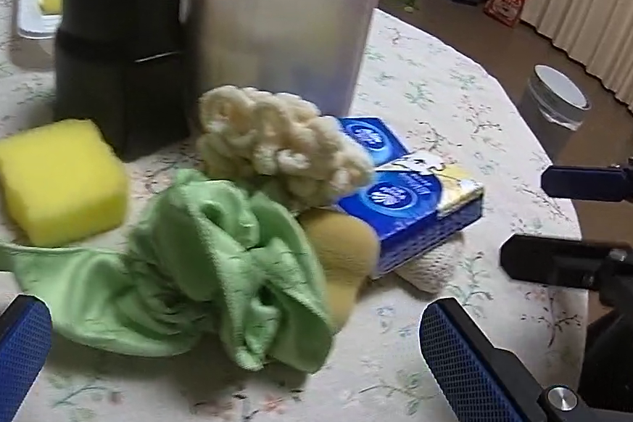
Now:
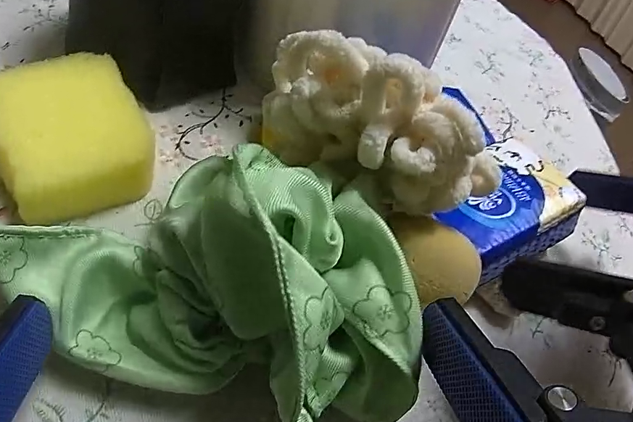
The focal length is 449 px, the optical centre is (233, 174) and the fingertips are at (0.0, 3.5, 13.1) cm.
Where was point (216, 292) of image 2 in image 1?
[172, 267]
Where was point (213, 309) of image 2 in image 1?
[174, 283]
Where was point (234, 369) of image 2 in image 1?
[196, 331]
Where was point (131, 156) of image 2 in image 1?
[111, 193]
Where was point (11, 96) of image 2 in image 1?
[17, 155]
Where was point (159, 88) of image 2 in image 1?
[129, 142]
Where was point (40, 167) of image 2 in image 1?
[45, 205]
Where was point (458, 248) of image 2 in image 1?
[357, 230]
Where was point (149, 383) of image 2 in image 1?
[134, 351]
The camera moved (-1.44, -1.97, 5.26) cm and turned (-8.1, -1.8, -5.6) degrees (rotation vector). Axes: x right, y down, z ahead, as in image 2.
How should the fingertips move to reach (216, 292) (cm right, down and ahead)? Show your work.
Match in image 1: (172, 267)
Lens distortion: small
Corrected for the turn = (172, 267) rotated by (8.1, 1.8, 5.6) degrees = (182, 197)
Parallax in y = 197 - 292 = -95 px
Pixels from centre = 197 - 174 = 23 px
Depth = (focal length * move down - pixels from centre * move ahead) / parallax = (449 * (-1.97) - 23 * 5.26) / (-95) = (-884.53 - 120.98) / (-95) = -1005.51 / (-95) = 10.6 cm
Right of the camera = (x - centre x) * depth / focal length = (216 - 233) * 10.6 / 449 = -0.4 cm
Down from the camera = (y - centre y) * depth / focal length = (292 - 174) * 10.6 / 449 = 2.8 cm
From the fingertips = (right, down, depth) - fingertips = (-0.4, 2.8, 10.6) - (0.0, 3.5, 13.1) = (-0.4, -0.7, -2.5) cm
Between the fingers? maybe
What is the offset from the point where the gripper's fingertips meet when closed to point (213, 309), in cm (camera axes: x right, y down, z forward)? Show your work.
Match in image 1: (174, 283)
Lens distortion: small
Corrected for the turn = (174, 283) rotated by (8.1, 1.8, 5.6) degrees = (182, 212)
Parallax in y = 212 - 309 = -97 px
Pixels from centre = 212 - 174 = 38 px
Depth = (focal length * move down - pixels from centre * move ahead) / parallax = (449 * (-1.97) - 38 * 5.26) / (-97) = (-884.53 - 199.88) / (-97) = -1084.41 / (-97) = 11.2 cm
Right of the camera: about -0.5 cm
Down from the camera: about 3.5 cm
From the fingertips = (right, down, depth) - fingertips = (-0.5, 3.5, 11.2) - (0.0, 3.5, 13.1) = (-0.5, 0.0, -1.9) cm
Between the fingers? yes
